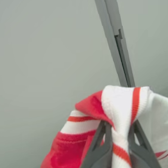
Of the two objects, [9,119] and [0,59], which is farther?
[9,119]

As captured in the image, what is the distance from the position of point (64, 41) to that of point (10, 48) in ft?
0.461

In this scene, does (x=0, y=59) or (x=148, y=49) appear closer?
(x=0, y=59)

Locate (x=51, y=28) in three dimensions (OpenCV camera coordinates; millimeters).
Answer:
(-82, -147, 549)

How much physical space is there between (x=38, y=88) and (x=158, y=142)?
0.516 meters

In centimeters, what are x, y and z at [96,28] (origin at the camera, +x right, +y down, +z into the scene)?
(4.3, -16.8, 59.3)

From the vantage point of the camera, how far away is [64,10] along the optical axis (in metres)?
0.541

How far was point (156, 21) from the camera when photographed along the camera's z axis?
658mm

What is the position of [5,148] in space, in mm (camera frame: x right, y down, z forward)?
(-255, 215, 645)

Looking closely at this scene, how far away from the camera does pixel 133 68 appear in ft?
2.354

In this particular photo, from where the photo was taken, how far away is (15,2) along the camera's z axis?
496 mm

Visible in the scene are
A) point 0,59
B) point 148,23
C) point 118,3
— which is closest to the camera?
point 0,59

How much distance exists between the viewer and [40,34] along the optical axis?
0.544 m

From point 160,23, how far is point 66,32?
0.348 m

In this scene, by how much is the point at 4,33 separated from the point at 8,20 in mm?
33

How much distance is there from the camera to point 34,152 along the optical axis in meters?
0.697

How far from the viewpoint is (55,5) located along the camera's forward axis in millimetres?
528

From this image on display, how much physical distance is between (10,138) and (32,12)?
392mm

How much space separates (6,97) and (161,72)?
1.959 ft

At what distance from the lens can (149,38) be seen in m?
0.680

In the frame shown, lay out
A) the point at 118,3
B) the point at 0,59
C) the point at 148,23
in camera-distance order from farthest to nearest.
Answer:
the point at 148,23 → the point at 118,3 → the point at 0,59

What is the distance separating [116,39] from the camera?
64.7 cm

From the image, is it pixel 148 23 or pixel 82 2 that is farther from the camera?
pixel 148 23
